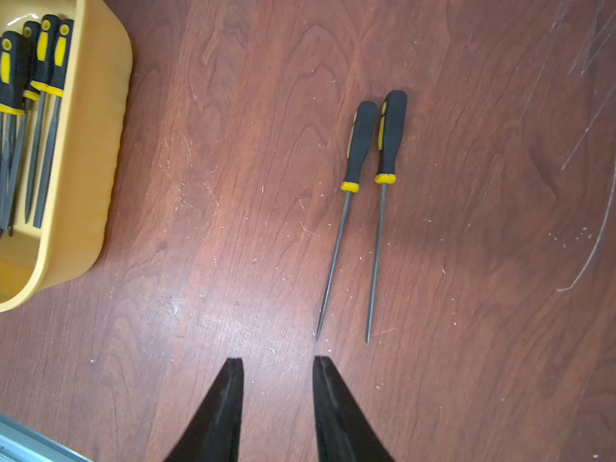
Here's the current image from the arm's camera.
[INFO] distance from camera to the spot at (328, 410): 3 in
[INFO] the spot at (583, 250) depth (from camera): 8 in
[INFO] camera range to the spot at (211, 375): 9 in
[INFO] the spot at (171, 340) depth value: 9 in
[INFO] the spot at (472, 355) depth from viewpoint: 8 in
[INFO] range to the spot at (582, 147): 8 in
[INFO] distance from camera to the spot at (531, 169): 8 in
